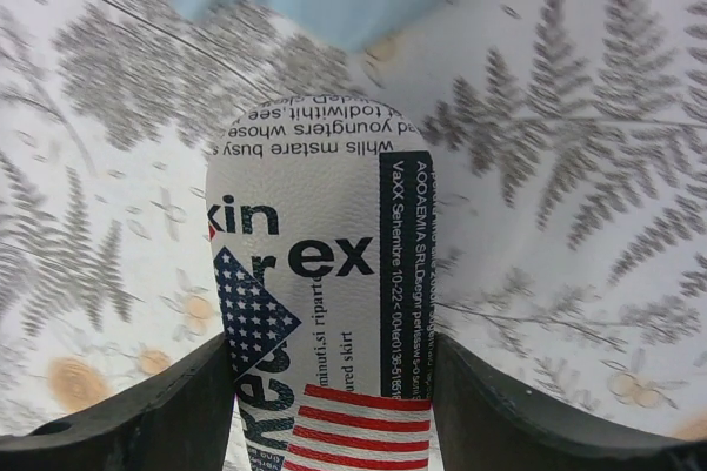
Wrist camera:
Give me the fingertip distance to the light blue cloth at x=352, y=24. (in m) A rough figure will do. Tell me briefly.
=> My estimate: 0.10 m.
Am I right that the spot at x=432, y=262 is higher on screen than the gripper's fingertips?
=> Yes.
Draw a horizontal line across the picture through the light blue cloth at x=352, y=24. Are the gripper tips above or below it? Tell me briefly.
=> In the picture, the gripper tips are below the light blue cloth at x=352, y=24.
